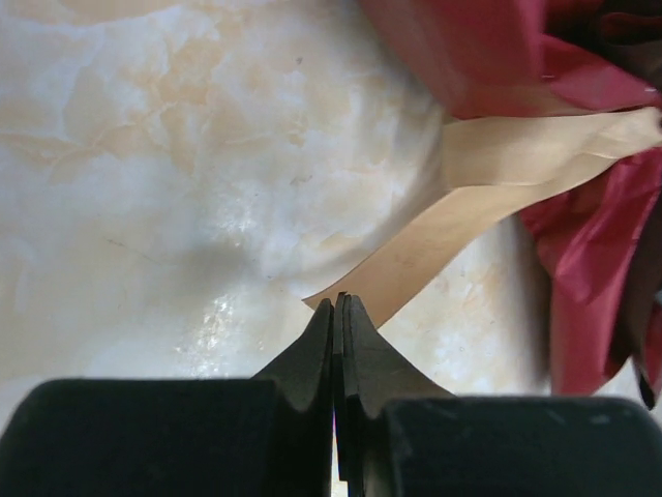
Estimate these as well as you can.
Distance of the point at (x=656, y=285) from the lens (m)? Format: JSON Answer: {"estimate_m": 0.240}
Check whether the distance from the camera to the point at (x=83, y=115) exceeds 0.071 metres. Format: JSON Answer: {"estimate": true}
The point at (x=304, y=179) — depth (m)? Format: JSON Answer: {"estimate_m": 0.180}
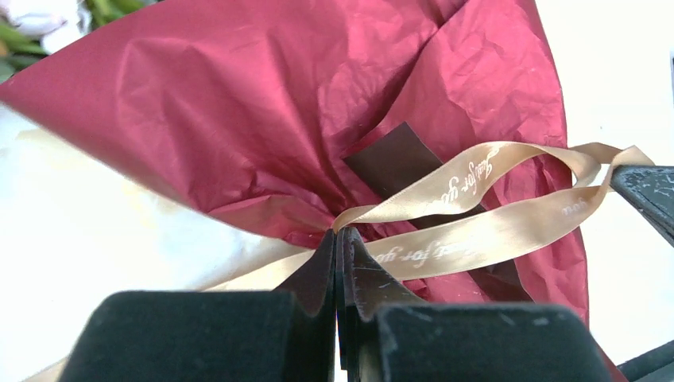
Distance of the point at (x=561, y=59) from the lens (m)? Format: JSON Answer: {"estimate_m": 0.348}
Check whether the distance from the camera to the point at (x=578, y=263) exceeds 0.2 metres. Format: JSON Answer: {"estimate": true}
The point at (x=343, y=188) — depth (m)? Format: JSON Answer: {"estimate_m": 0.200}
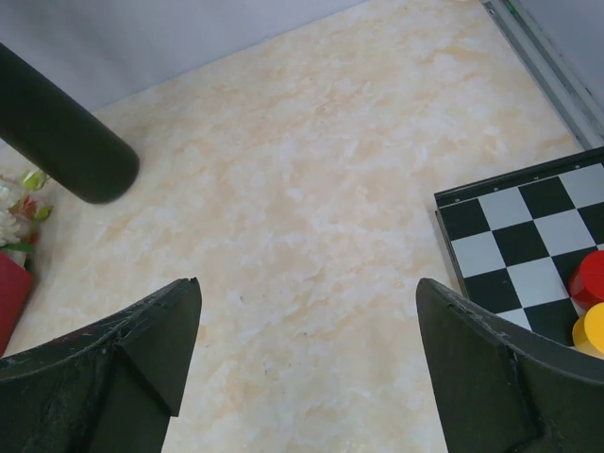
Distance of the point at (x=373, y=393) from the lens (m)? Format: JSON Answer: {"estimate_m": 0.359}
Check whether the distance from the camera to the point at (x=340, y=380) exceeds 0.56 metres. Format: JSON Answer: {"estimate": false}
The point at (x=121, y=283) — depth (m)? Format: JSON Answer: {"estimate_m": 0.502}
